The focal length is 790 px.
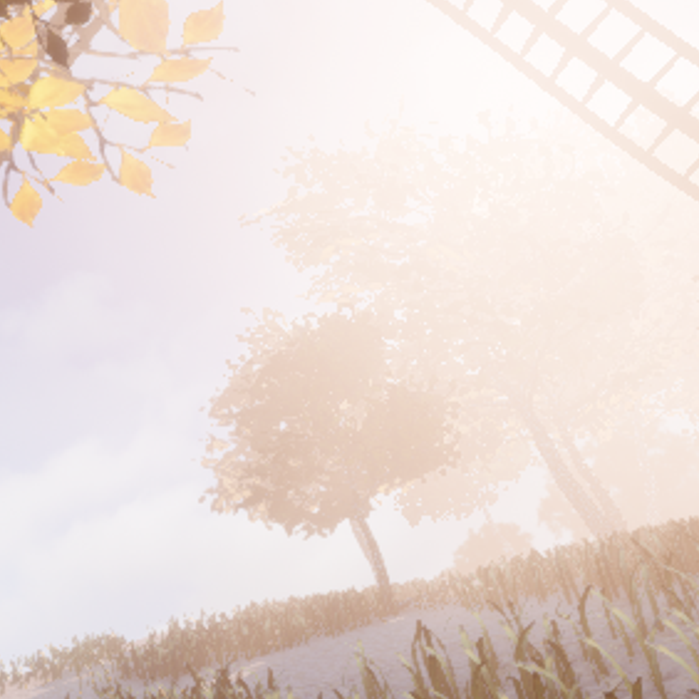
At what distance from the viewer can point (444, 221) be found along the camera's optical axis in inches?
1621

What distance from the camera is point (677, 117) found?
17924 millimetres

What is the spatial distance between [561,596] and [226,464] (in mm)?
31461

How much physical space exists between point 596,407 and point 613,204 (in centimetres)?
1530

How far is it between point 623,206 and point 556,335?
2167 cm

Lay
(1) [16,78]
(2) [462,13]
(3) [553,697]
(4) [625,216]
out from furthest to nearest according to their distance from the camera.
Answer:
1. (4) [625,216]
2. (2) [462,13]
3. (3) [553,697]
4. (1) [16,78]

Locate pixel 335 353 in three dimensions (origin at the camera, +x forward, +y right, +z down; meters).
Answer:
(31.92, -0.81, 0.17)

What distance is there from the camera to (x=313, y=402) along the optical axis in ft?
105

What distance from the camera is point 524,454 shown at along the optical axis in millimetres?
79485

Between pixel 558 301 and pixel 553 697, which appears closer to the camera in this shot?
pixel 553 697

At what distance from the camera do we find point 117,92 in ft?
19.9

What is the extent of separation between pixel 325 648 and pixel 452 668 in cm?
1088

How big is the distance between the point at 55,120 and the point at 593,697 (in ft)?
26.7

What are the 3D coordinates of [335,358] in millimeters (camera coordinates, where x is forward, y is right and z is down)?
(32149, -811, 371)

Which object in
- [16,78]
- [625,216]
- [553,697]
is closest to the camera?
[16,78]

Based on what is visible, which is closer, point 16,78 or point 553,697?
point 16,78

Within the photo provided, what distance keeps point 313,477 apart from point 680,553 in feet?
58.4

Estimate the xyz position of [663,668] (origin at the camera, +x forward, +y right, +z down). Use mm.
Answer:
(9783, 3462, 3663)

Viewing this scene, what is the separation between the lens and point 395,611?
2878 cm

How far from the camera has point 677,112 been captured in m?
17.9

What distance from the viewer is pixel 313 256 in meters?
48.6

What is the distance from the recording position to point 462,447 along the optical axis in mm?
52194
